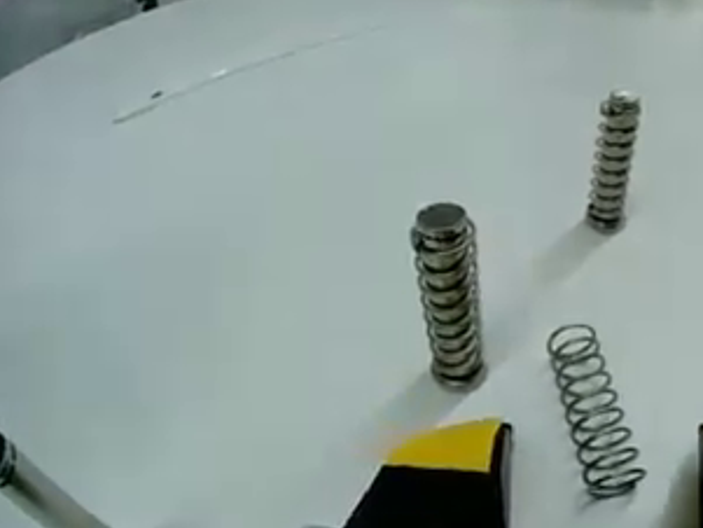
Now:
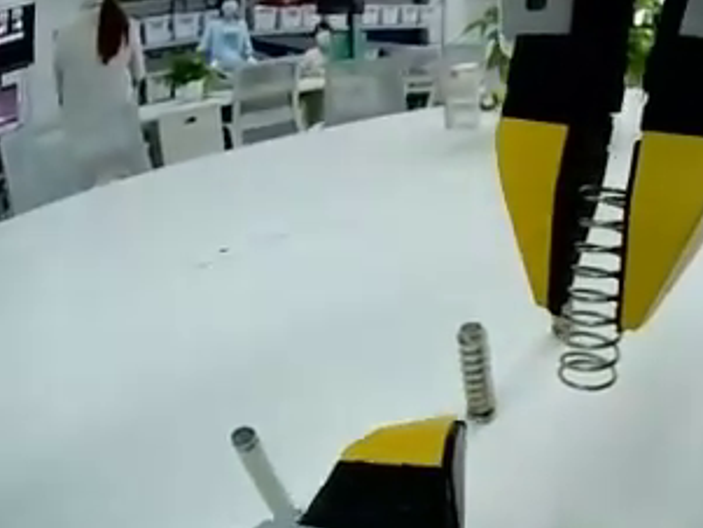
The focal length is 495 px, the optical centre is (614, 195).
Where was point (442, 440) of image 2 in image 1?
on the gripper
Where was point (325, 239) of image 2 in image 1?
[284, 73]
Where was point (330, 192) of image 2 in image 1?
[308, 22]
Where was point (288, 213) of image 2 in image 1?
[250, 46]
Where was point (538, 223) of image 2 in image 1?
moved
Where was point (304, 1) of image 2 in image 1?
out of view
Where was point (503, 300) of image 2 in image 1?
[512, 160]
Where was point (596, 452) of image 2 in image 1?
[670, 465]
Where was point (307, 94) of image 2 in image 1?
out of view
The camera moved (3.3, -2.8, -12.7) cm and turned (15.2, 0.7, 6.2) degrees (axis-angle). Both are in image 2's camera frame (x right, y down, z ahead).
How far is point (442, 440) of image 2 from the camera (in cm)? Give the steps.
Same point in image 1: it moves with the camera, so can't triangulate
Depth: about 9.4 cm
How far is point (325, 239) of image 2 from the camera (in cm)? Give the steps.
Same point in image 1: (284, 73)
Lens distortion: too large to triangulate
Depth: about 45.6 cm
